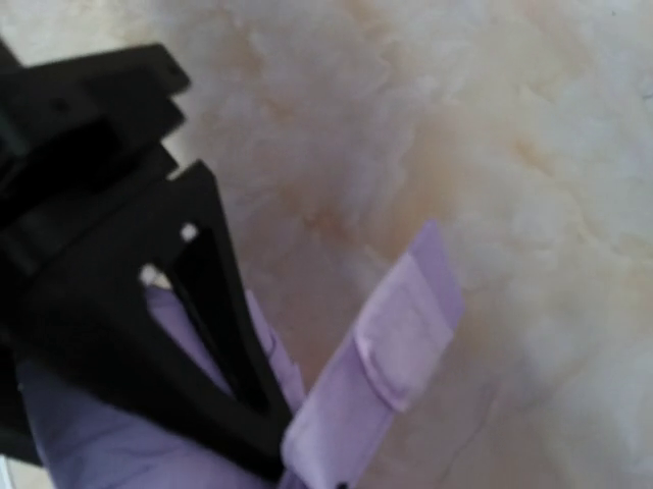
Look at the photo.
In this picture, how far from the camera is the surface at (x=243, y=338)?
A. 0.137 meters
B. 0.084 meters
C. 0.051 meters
A
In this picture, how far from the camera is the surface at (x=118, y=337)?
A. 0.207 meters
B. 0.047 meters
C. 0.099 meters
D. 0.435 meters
C
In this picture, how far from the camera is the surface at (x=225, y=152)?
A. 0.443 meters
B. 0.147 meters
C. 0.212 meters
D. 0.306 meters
C
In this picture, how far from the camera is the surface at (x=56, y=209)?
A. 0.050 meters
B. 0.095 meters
B
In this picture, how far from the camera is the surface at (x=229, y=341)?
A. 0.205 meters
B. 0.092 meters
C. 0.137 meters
C
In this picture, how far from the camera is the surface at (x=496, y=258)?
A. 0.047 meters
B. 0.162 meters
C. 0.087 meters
B
